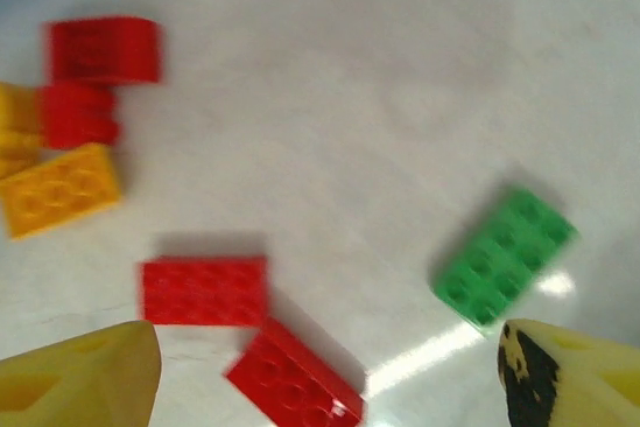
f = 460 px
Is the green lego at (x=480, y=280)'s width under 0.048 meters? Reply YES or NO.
YES
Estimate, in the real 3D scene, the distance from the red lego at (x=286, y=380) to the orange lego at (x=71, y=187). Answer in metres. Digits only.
0.145
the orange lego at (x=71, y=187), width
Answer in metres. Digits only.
0.032
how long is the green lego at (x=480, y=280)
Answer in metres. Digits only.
0.062
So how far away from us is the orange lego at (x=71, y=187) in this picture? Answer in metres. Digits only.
0.233
